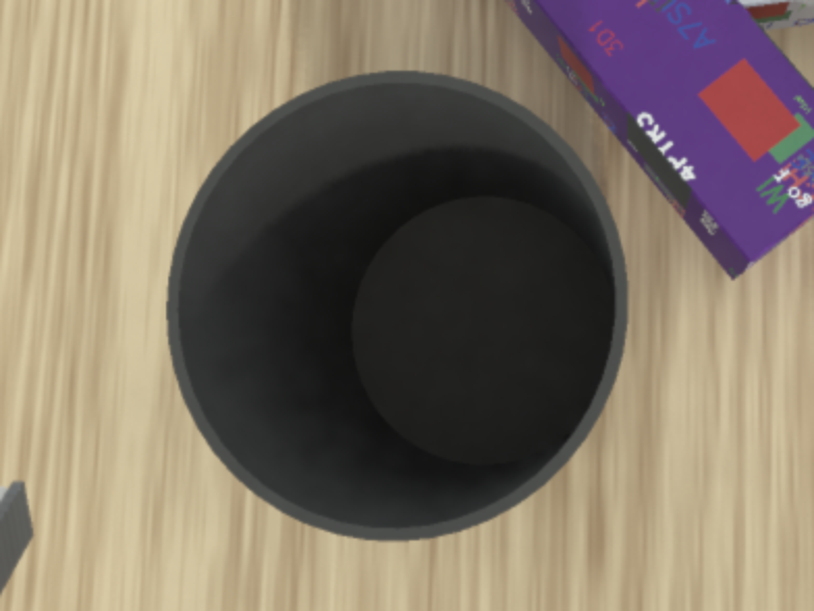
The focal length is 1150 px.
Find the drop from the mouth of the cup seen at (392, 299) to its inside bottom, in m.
0.142
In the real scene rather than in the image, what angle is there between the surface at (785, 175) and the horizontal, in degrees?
0
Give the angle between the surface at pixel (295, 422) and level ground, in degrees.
89
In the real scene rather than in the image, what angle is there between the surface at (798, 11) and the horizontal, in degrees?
90
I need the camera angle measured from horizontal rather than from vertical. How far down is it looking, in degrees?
78
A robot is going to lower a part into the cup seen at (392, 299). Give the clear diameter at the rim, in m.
0.092
